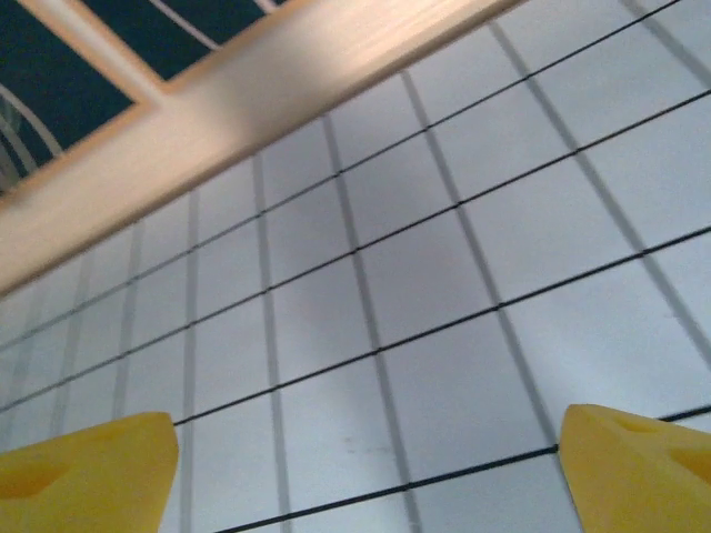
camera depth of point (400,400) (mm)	324
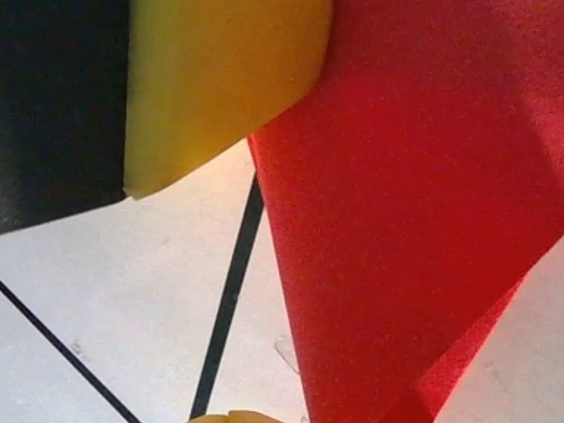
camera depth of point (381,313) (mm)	94
